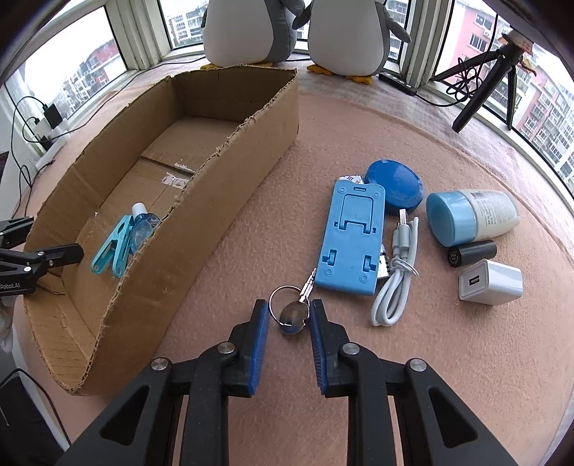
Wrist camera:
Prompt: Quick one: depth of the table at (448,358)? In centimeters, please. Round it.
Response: ~11 cm

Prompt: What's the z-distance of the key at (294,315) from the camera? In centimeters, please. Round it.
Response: ~12 cm

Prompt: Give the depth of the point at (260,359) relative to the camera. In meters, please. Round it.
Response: ~0.08 m

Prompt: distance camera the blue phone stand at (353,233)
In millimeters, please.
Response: ~134 mm

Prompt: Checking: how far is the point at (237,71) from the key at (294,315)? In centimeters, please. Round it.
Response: ~20 cm

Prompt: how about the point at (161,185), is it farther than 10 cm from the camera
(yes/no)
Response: yes

